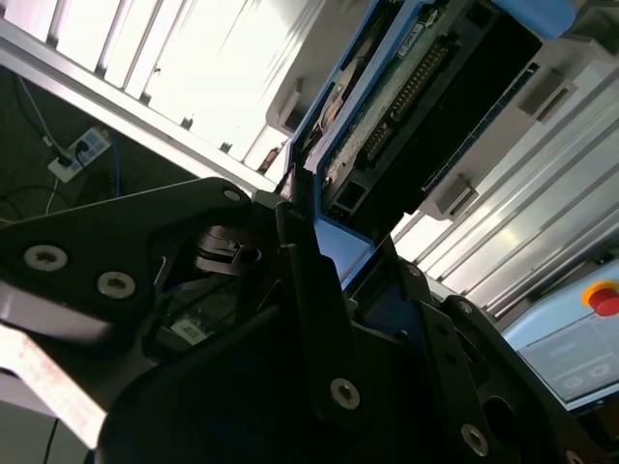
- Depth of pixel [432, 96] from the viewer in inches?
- Approximately 4.3 inches.
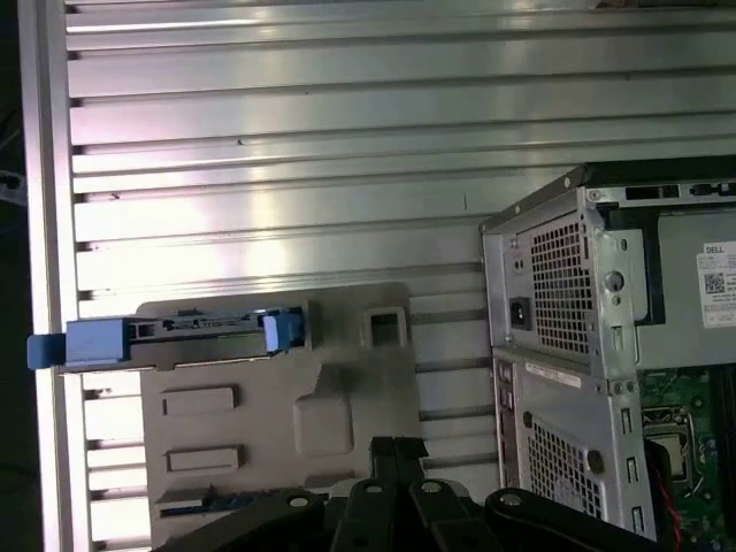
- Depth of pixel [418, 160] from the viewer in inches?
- Approximately 15.1 inches.
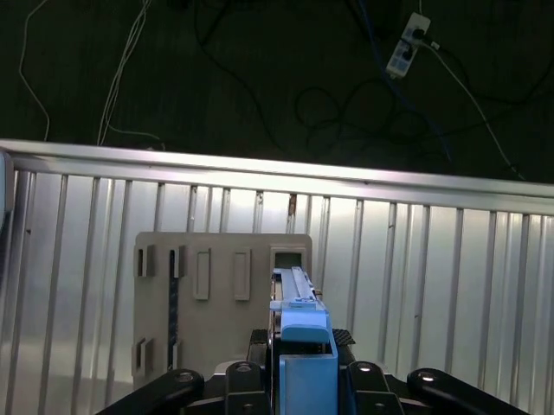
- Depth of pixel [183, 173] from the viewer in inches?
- Approximately 16.3 inches.
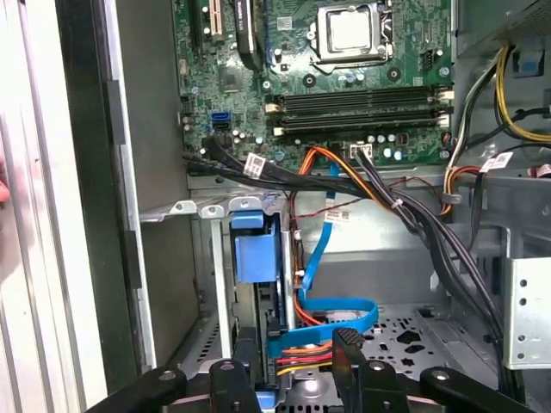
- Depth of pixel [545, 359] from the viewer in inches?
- Approximately 7.1 inches.
